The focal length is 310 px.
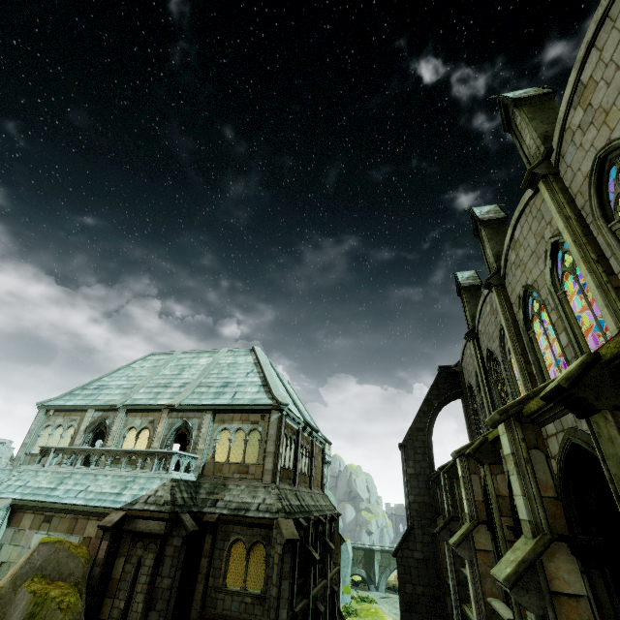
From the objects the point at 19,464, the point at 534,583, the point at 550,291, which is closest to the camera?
the point at 534,583

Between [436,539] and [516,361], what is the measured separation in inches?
544

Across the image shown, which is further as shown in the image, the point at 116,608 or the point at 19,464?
the point at 19,464

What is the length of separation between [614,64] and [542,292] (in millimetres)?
6731

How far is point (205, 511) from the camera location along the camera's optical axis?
15234 mm

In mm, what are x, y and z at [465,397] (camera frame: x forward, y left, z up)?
(23297, -11685, -6589)

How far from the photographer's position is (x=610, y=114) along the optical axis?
7582 mm

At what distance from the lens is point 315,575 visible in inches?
728

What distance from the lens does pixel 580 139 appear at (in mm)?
8727

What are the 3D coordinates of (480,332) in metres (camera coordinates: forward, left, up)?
(19.30, -10.58, -1.42)

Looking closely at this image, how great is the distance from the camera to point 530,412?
6.17 m

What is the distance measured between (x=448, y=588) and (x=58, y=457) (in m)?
24.6

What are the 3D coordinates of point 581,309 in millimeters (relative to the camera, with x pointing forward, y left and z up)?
(24688, -21640, 39)

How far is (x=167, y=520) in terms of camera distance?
44.4ft

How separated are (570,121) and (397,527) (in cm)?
8775

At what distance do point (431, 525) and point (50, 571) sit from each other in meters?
19.6

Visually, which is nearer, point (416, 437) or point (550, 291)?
point (550, 291)

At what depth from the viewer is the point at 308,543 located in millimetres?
17344

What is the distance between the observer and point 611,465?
12.3 feet

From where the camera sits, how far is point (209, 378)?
22594mm

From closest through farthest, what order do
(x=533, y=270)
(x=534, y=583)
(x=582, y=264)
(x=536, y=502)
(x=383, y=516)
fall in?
(x=534, y=583)
(x=536, y=502)
(x=582, y=264)
(x=533, y=270)
(x=383, y=516)

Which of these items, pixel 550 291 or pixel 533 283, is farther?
pixel 533 283

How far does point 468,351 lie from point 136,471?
22074 mm
